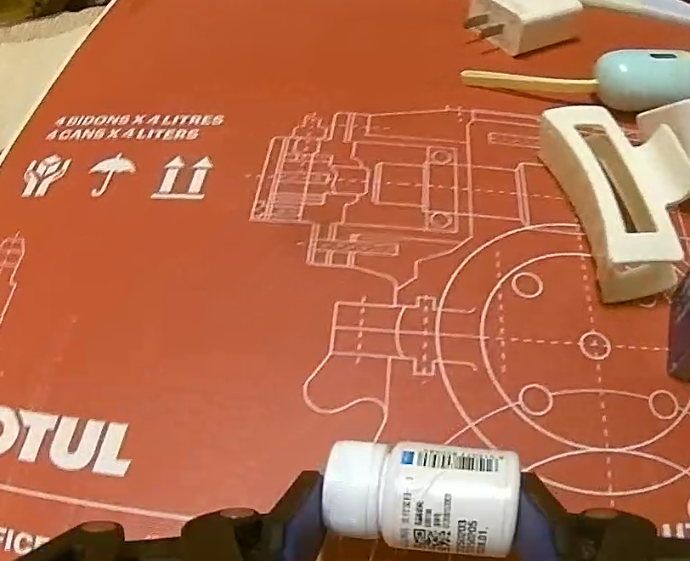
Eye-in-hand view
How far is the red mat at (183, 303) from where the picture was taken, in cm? 22.9
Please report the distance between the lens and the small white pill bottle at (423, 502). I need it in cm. 13.4
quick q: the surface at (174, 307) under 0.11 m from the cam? no
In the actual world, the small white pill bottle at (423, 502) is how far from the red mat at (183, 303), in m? 0.128
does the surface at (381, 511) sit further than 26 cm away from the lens no
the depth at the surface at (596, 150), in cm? 24.8
